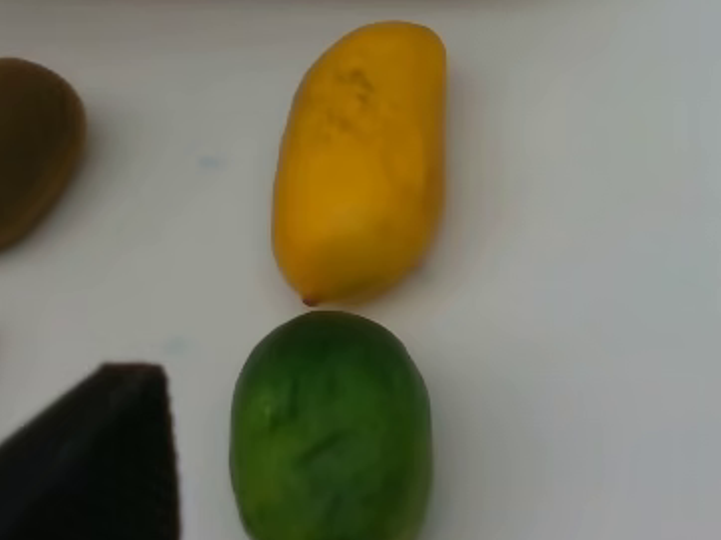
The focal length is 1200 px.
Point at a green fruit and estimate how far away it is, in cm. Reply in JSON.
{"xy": [331, 421], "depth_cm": 32.7}
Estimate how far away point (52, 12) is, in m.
0.518
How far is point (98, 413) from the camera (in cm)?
10.3
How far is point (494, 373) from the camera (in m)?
0.409
